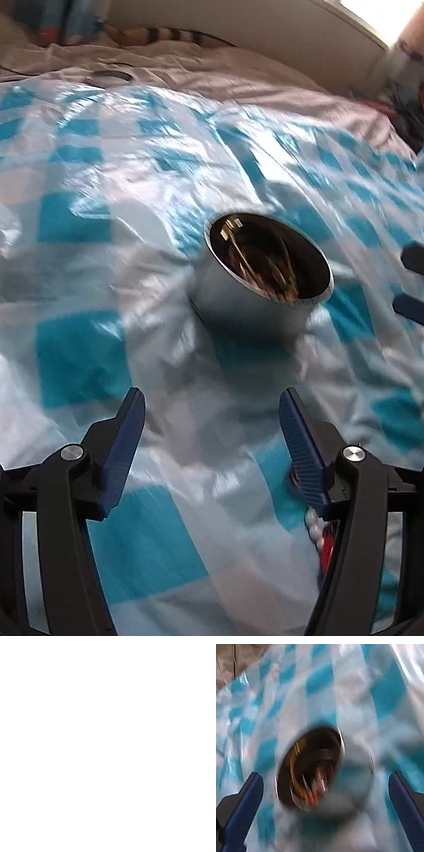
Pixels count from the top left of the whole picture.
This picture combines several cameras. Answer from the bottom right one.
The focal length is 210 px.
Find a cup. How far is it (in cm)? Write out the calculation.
Pixel: (359, 783)
Edge pixels: (313, 815), (339, 729)
Apparent span = sqrt((339 - 313)**2 + (815 - 729)**2) = 90 px
Actual span ~ 8.2 cm
Distance from the camera = focal length * actual span / apparent span = 210 * 8.2 / 90 = 19.1 cm
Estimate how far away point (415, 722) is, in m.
0.17
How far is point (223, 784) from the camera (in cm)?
35.5
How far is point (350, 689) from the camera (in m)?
0.28
